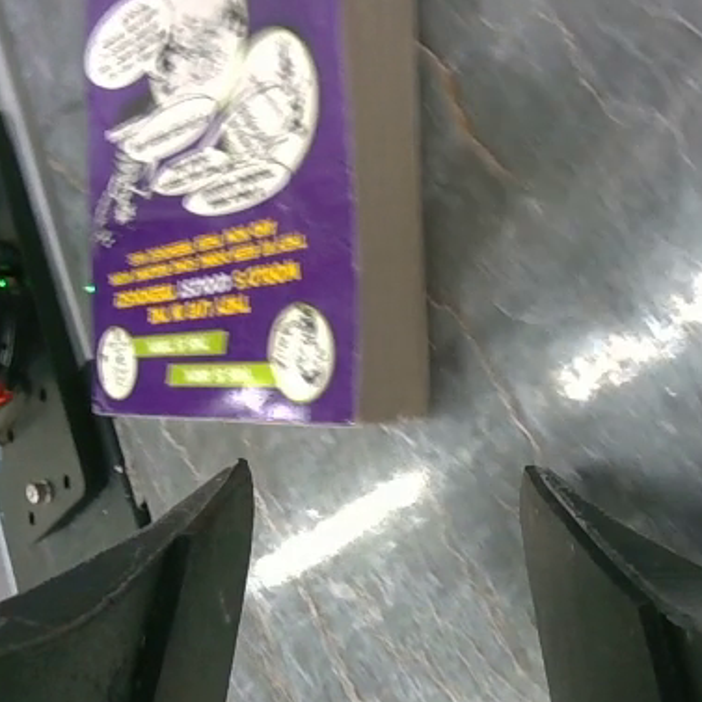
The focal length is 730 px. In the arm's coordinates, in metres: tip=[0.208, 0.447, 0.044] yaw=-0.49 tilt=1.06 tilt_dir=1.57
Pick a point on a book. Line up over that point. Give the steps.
Book: at (248, 62)
Going straight down, the gripper lands at: (472, 473)
Error right in the picture ≈ -0.050 m
Error up in the picture ≈ 0.104 m
Picture right, in the arm's axes = (cos(yaw), sin(yaw)) = (cos(-0.49), sin(-0.49)) = (0.882, -0.471)
Picture up, in the arm's axes = (-sin(yaw), cos(yaw)) = (0.471, 0.882)
Move = error right × picture right + error up × picture up = -0.050 × (0.882, -0.471) + 0.104 × (0.471, 0.882) = (0.005, 0.115) m
Goal = tip + move = (0.208, 0.447) + (0.005, 0.115) = (0.213, 0.562) m
Length of the move = √(0.005² + 0.115²) = 0.115 m
Lined up to begin with (within 0.02 m)? 0.115 ≥ 0.02, so no
